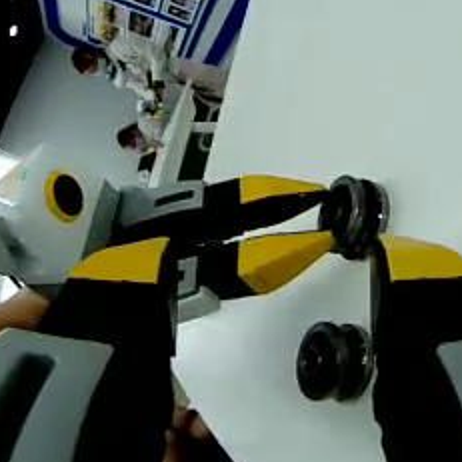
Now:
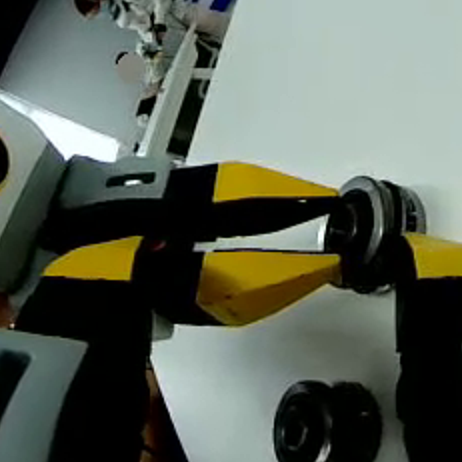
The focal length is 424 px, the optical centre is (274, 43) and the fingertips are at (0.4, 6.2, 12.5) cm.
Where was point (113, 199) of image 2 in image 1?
[161, 214]
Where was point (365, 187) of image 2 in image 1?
[346, 182]
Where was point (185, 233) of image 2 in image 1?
[218, 232]
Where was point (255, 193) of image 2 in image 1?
[270, 193]
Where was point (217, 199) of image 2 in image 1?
[243, 200]
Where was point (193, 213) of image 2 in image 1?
[222, 214]
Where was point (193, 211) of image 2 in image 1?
[222, 212]
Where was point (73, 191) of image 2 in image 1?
[128, 212]
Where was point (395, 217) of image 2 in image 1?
[370, 204]
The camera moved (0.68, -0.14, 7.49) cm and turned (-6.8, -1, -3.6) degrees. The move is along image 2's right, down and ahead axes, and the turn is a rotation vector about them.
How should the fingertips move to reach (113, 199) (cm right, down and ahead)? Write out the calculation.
Match in image 1: (161, 214)
Lens distortion: too large to triangulate
Depth by eye: about 15.6 cm
Right of the camera: about -6.6 cm
Down from the camera: about 6.3 cm
Offset = (right, down, depth) - fingertips = (-6.6, 6.3, 15.6) - (0.4, 6.2, 12.5) = (-7.0, 0.1, 3.1) cm
Between the fingers? no
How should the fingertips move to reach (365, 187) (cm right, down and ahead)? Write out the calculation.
Match in image 1: (346, 182)
Lens distortion: significant, but it mostly cancels in the depth
Without the rotation = (346, 182) rotated by (6.8, 1, 3.6) degrees = (344, 133)
Disparity in y = 133 - 187 = -54 px
Pixels from centre = 133 - 43 = 90 px
Depth = (focal length * move down - pixels from centre * move ahead) / disparity = (424 * (-0.14) - 90 * 7.49) / (-54) = (-59.36 - 674.1) / (-54) = -733.46 / (-54) = 13.6 cm
Right of the camera: about 3.1 cm
Down from the camera: about 4.9 cm
Offset = (right, down, depth) - fingertips = (3.1, 4.9, 13.6) - (0.4, 6.2, 12.5) = (2.7, -1.3, 1.1) cm
Between the fingers? maybe
